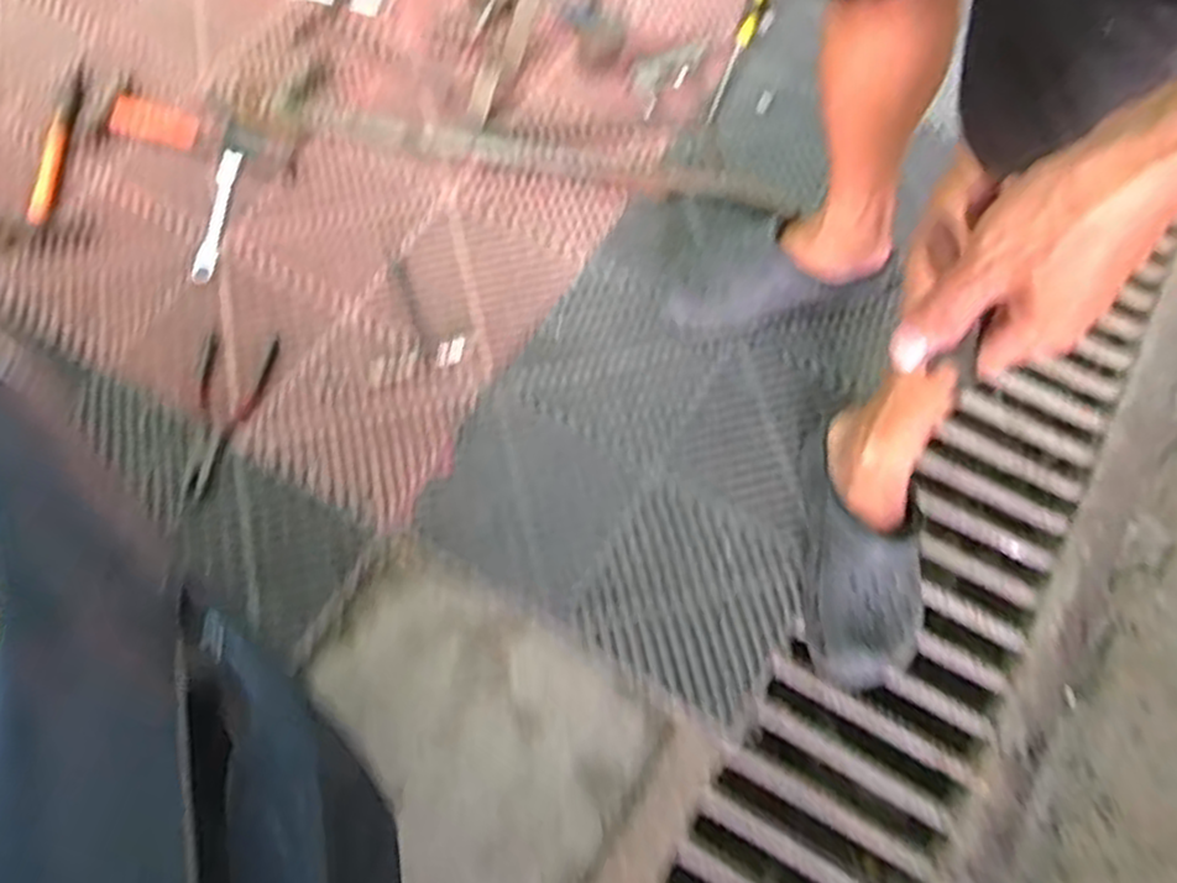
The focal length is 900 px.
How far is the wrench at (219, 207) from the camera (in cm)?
108.5
